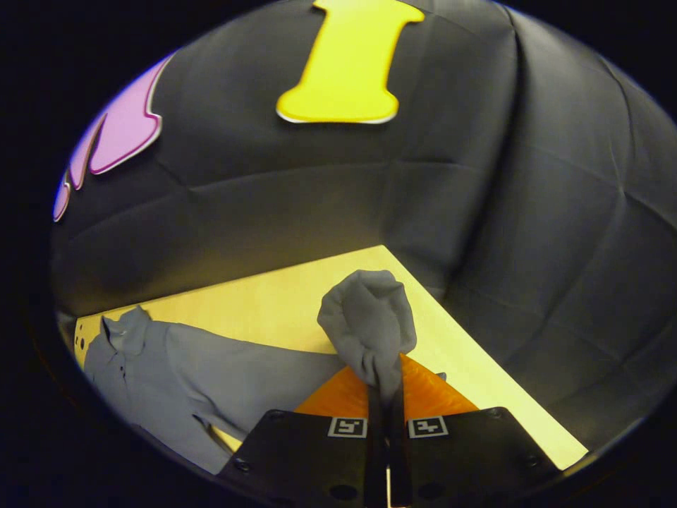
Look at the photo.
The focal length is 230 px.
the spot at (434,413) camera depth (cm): 7
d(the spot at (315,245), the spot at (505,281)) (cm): 47
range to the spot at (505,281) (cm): 44
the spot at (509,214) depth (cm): 40
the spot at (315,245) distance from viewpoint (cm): 47
